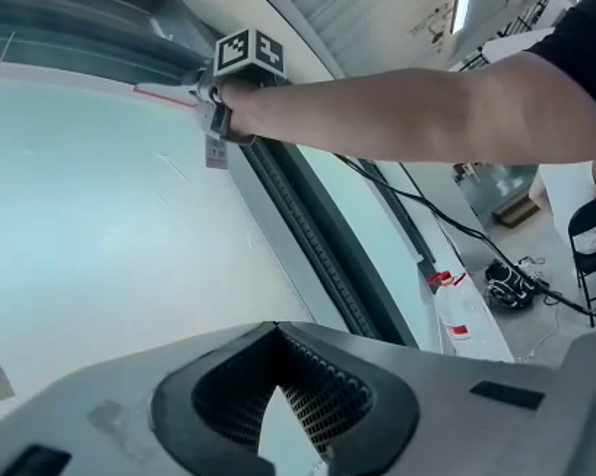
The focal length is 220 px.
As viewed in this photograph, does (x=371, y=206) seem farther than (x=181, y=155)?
Yes

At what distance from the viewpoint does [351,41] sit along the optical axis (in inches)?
66.10

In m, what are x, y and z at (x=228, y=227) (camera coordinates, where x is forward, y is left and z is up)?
(0.362, 0.117, 0.018)

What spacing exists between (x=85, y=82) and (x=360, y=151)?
0.469 metres

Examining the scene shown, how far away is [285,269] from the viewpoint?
41.9 cm

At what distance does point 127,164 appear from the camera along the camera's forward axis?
0.826ft

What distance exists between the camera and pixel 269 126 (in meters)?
0.262

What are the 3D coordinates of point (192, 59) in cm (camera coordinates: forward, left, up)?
(33.0, 20.8, 36.2)

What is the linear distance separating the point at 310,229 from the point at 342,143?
0.182m

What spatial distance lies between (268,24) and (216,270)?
57.32 inches

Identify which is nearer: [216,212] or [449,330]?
[216,212]

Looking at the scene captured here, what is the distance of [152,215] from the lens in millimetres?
256

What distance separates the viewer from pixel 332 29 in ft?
4.769

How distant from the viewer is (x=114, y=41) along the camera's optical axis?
0.193 metres

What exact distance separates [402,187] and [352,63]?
1.637m

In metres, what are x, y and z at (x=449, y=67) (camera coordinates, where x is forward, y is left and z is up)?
(3.023, -2.920, 3.033)

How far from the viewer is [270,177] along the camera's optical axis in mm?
404

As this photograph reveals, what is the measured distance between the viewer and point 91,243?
179mm

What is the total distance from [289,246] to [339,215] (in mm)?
126

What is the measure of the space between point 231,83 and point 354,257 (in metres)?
0.352

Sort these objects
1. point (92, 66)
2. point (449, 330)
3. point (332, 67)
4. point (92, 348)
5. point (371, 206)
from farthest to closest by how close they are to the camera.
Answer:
point (332, 67)
point (371, 206)
point (449, 330)
point (92, 66)
point (92, 348)

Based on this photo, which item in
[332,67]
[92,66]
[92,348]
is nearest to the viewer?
[92,348]

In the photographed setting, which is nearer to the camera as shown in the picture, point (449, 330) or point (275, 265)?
point (275, 265)
